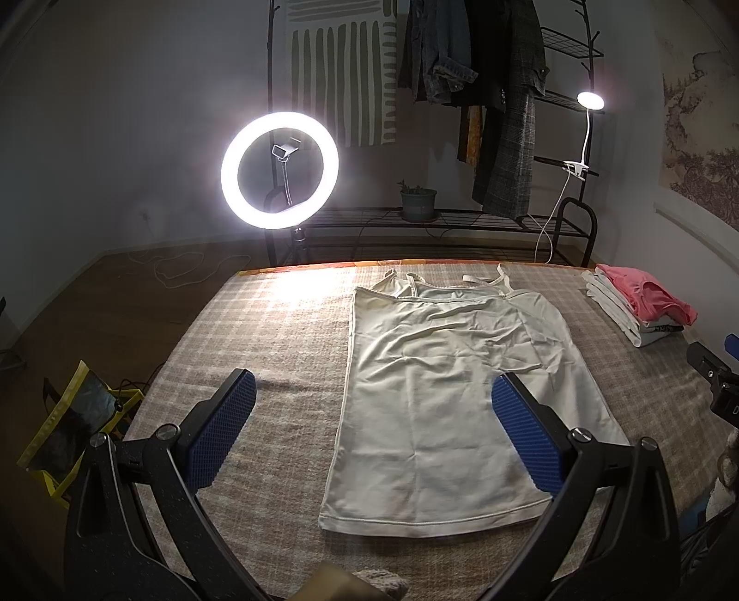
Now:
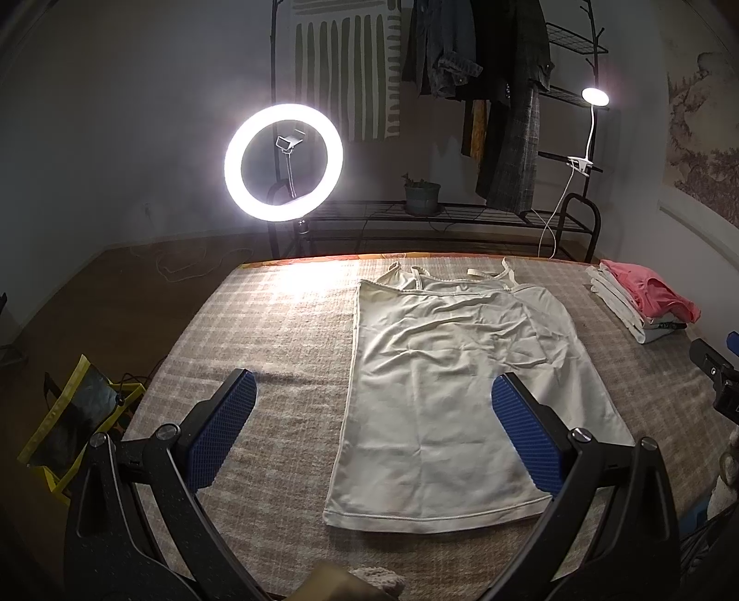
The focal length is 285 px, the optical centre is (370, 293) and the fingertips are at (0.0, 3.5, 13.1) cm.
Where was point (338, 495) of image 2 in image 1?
[333, 500]
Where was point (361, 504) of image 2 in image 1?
[356, 508]
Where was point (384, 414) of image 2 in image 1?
[379, 420]
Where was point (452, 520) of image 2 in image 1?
[445, 524]
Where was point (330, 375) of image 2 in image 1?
[325, 382]
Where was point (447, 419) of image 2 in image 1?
[440, 424]
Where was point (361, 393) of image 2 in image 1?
[356, 400]
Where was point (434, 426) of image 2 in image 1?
[428, 432]
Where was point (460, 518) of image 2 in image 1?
[453, 523]
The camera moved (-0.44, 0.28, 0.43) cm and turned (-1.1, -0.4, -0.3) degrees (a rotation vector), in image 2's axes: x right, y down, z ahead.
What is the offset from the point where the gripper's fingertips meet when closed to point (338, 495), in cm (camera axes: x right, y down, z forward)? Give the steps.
Same point in image 1: (333, 500)
Lens distortion: too large to triangulate
Estimated depth ~ 22.1 cm
Right of the camera ~ -3.1 cm
Down from the camera ~ 19.4 cm
From the fingertips = (right, down, depth) - fingertips = (-3.1, 19.4, 22.1) - (0.0, 3.5, 13.1) = (-3.1, 15.9, 9.0) cm
Between the fingers? no
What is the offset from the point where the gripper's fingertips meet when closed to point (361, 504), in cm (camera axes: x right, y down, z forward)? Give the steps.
Same point in image 1: (356, 508)
Lens distortion: too large to triangulate
Estimated depth ~ 21.4 cm
Right of the camera ~ -0.8 cm
Down from the camera ~ 19.8 cm
From the fingertips = (right, down, depth) - fingertips = (-0.8, 19.8, 21.4) - (0.0, 3.5, 13.1) = (-0.8, 16.3, 8.3) cm
Between the fingers? no
